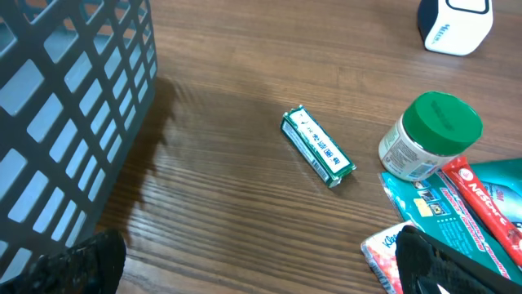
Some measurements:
How much more must the gripper move forward for its fingers to be level with the grey basket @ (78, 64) in meters? Digits only.
0.094
How far forward along the approach axis does the red packet @ (457, 170) sit relative to the gripper's fingertips in meters? Digits only.
0.191
State the lateral offset of the red packet @ (457, 170) with respect to the gripper tips. Answer in meters.
0.227 right
Which direction along the image's vertical axis must the gripper shift to point at the grey basket?
up
Compute the lateral displacement of the grey basket from the center of the fingertips. Answer in meters.
0.111 left
